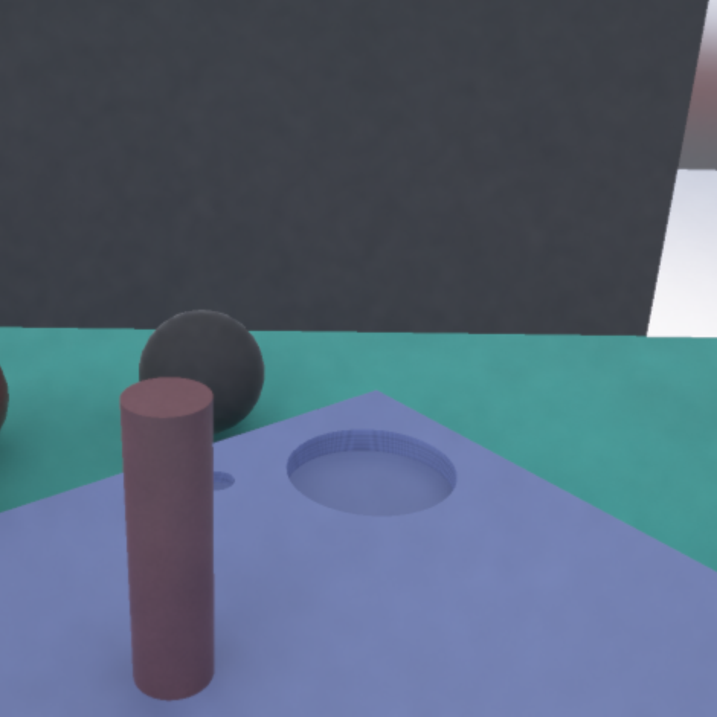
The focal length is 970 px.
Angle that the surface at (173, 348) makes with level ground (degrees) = 47
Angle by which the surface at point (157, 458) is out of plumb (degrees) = 0
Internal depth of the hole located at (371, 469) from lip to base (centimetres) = 0.7
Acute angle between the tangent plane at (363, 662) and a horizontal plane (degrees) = 0
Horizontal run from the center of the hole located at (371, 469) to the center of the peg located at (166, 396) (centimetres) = 8.8
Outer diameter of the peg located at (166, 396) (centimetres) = 1.5
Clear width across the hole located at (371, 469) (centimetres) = 4.5
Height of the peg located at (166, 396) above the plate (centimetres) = 5.7
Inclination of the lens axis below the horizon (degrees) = 23
